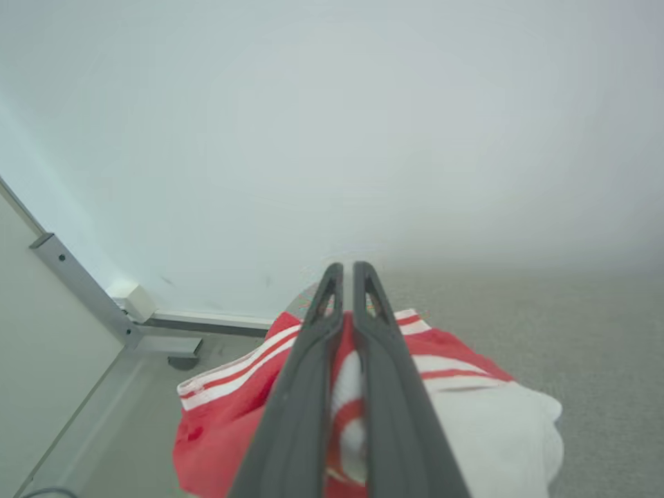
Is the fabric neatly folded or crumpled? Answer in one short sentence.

The fabric is crumpled.

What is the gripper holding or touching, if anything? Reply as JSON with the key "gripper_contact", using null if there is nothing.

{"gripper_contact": "red and white cloth"}

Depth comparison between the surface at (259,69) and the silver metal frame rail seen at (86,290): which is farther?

silver metal frame rail seen at (86,290)

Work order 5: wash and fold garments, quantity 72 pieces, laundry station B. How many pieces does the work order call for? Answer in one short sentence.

The work order calls for 72 pieces.

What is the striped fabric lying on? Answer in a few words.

a flat grey surface

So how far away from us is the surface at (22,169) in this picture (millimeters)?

597

